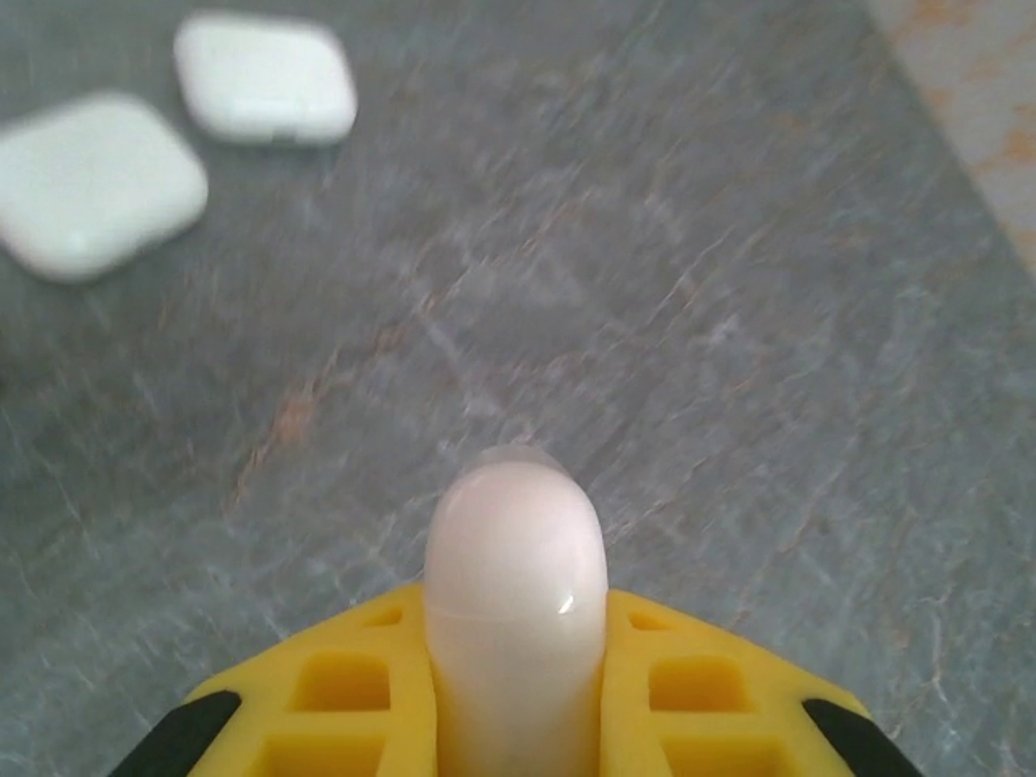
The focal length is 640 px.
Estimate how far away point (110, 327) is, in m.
0.190
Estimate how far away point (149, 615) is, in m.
0.170
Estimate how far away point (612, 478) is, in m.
0.252
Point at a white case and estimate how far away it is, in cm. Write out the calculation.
Pixel: (264, 80)
Edges: (179, 75), (352, 79)
Span in the image = sqrt((352 - 179)**2 + (79 - 75)**2) = 173 px
Actual span ~ 5.9 cm
Depth = focal length * actual span / span in the image = 640 * 5.9 / 173 = 21.8 cm
